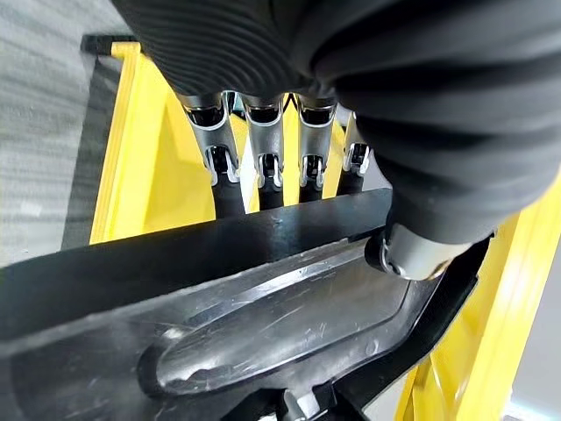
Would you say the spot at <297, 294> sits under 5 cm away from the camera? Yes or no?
No.
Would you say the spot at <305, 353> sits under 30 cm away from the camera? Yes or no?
Yes.
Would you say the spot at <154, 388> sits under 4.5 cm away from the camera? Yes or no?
No.
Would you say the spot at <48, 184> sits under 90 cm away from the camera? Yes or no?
Yes.
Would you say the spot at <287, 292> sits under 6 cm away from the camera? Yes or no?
No.
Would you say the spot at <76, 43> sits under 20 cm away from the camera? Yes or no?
No.
